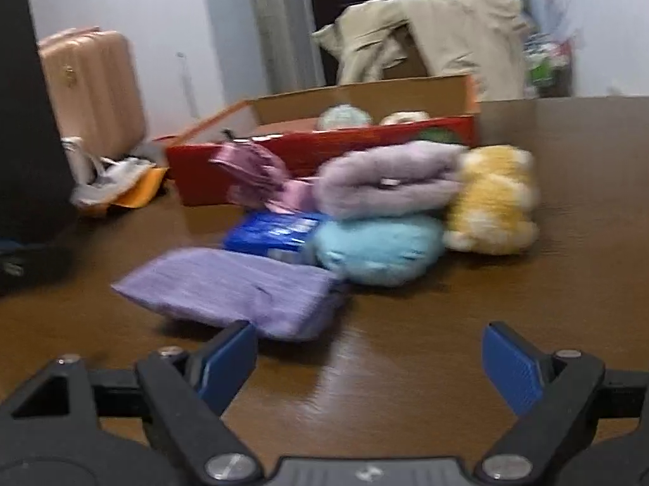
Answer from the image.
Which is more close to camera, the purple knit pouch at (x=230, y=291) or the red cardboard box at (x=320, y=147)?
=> Should be the purple knit pouch.
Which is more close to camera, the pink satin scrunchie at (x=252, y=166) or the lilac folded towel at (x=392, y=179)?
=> Should be the lilac folded towel.
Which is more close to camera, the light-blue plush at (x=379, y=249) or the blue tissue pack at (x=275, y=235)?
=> Should be the light-blue plush.
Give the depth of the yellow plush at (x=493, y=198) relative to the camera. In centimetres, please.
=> Somewhere near 30.7 centimetres.
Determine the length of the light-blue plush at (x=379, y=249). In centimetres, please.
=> It's about 8.9 centimetres long.
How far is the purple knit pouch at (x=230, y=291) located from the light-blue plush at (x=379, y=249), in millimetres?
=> I'd say 97 millimetres.
